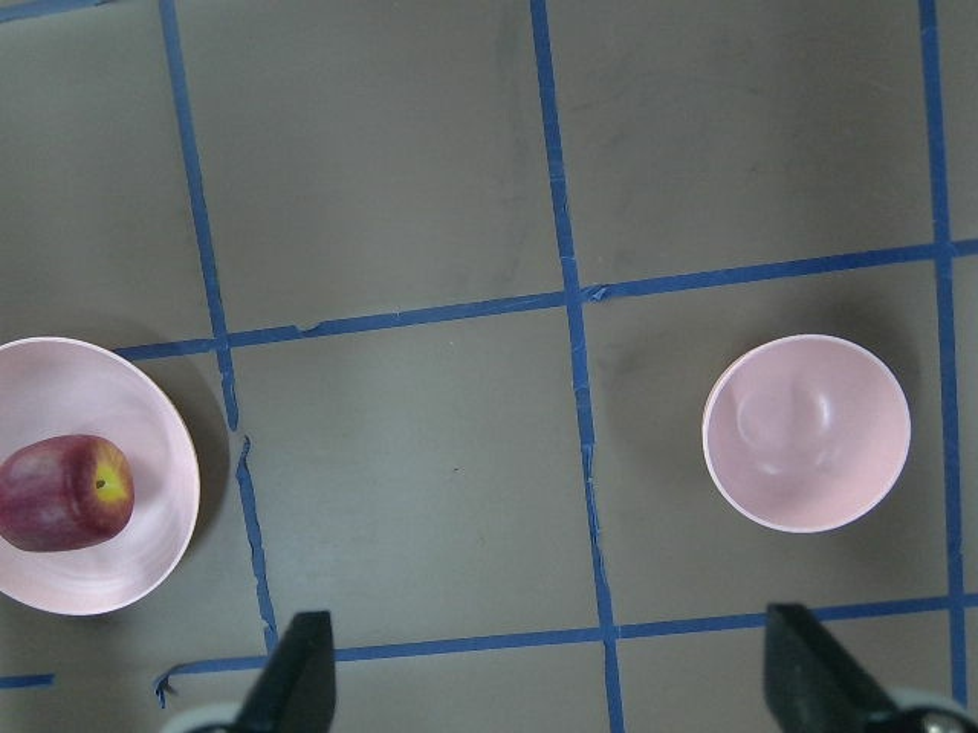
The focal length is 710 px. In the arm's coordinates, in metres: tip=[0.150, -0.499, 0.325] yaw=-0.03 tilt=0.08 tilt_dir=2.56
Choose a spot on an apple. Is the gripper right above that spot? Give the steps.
Apple: at (66, 492)
Going straight down, the gripper lands at: (545, 423)
Gap right in the picture ~ -0.291 m
Gap up in the picture ~ -0.029 m
Picture right, in the arm's axes = (cos(yaw), sin(yaw)) = (cos(-0.03), sin(-0.03)) = (1.000, -0.030)
Picture up, in the arm's axes = (-sin(yaw), cos(yaw)) = (0.030, 1.000)
Move = gap right * picture right + gap up * picture up = -0.291 * (1.000, -0.030) + (-0.029) * (0.030, 1.000) = (-0.292, -0.020) m
New position = tip + move = (0.150, -0.499) + (-0.292, -0.020) = (-0.142, -0.519) m
Length of the move = sqrt((-0.292)**2 + (-0.020)**2) = 0.293 m
Lined up (within 0.02 m)? 0.293 >= 0.02, so no
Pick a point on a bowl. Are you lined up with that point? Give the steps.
Bowl: at (806, 432)
Going straight down, the gripper lands at: (545, 423)
Gap right in the picture ~ 0.170 m
Gap up in the picture ~ -0.008 m
Picture right, in the arm's axes = (cos(yaw), sin(yaw)) = (cos(-0.03), sin(-0.03)) = (1.000, -0.030)
Picture up, in the arm's axes = (-sin(yaw), cos(yaw)) = (0.030, 1.000)
Move = gap right * picture right + gap up * picture up = 0.170 * (1.000, -0.030) + (-0.008) * (0.030, 1.000) = (0.170, -0.013) m
New position = tip + move = (0.150, -0.499) + (0.170, -0.013) = (0.320, -0.512) m
Length of the move = sqrt(0.170**2 + (-0.013)**2) = 0.170 m
Lined up (within 0.02 m)? 0.170 >= 0.02, so no
